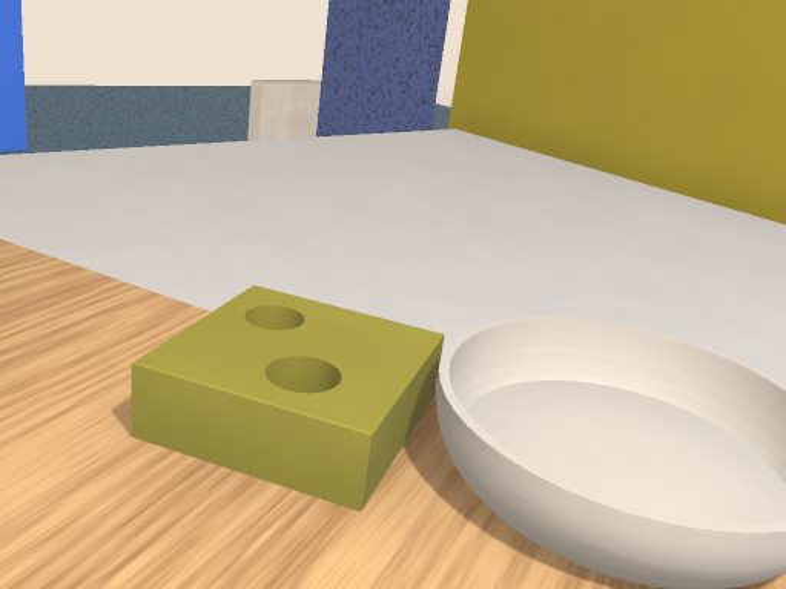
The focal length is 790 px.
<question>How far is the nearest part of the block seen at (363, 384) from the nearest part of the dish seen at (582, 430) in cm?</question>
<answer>about 0.5cm</answer>
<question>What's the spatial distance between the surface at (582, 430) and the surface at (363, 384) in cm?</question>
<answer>about 9.2cm</answer>
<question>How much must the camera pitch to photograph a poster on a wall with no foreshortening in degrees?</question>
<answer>about 22°</answer>
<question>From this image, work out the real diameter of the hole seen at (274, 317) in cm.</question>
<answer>about 2.3cm</answer>
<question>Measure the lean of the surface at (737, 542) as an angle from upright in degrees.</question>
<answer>about 1°</answer>
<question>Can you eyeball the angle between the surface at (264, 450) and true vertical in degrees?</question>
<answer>about 0°</answer>
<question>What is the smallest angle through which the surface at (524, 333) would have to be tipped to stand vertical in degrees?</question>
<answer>about 3°</answer>
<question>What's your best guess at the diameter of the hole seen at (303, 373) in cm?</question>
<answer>about 2.6cm</answer>
